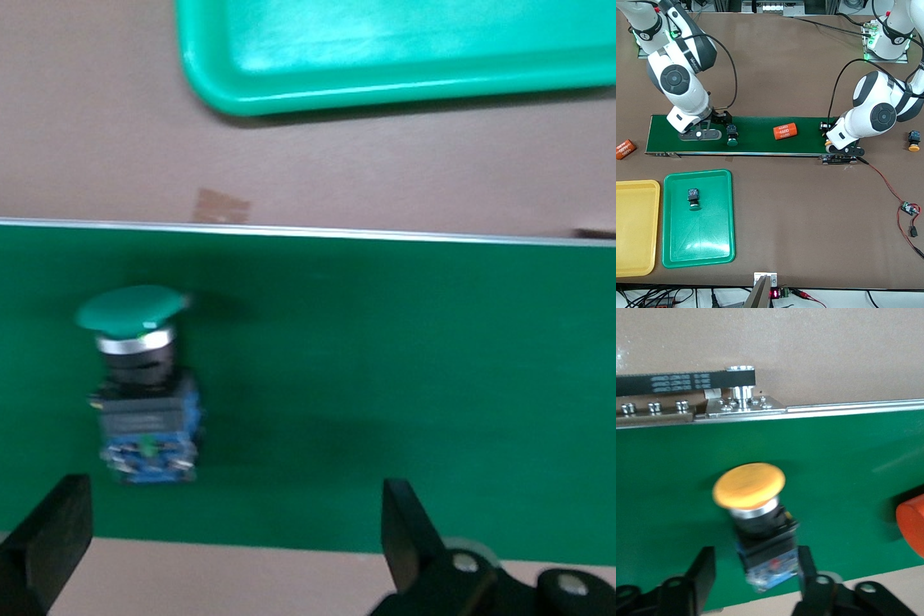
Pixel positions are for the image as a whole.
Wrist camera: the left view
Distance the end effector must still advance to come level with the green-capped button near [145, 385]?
1.0 in
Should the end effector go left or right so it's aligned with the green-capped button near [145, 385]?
Left
